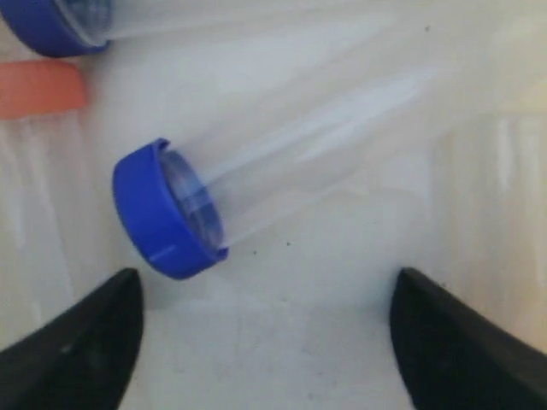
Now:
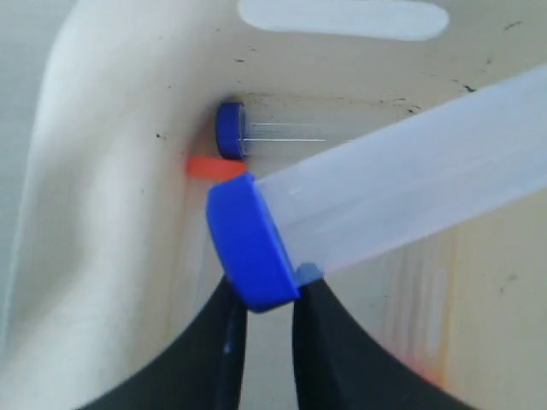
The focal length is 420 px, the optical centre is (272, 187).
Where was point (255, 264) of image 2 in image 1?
moved
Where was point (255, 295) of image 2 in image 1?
moved
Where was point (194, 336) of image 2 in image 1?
on the gripper
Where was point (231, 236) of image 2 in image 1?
moved
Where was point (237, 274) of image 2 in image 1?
moved
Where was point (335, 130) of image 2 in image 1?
out of view
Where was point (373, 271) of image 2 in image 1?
[418, 235]
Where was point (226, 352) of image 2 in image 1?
on the gripper
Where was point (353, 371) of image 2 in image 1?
on the gripper
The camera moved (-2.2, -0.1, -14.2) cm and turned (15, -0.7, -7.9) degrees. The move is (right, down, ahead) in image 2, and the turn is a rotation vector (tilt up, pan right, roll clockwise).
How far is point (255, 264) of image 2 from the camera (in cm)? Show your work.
Match in image 1: it moved, so can't triangulate
Depth ≈ 9.5 cm
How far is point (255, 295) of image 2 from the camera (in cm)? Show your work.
Match in image 1: it moved, so can't triangulate
Depth ≈ 9.6 cm
